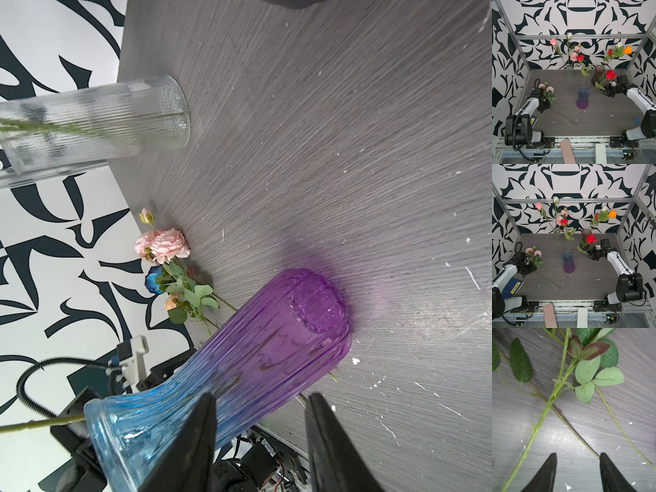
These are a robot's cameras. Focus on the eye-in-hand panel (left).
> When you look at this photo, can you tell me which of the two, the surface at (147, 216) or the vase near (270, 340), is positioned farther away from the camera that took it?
The surface at (147, 216)
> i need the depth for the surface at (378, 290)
0.235 m
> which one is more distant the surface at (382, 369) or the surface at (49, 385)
The surface at (49, 385)
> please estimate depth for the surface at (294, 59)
0.223 m
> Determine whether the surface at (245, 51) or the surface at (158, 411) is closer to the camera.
The surface at (158, 411)
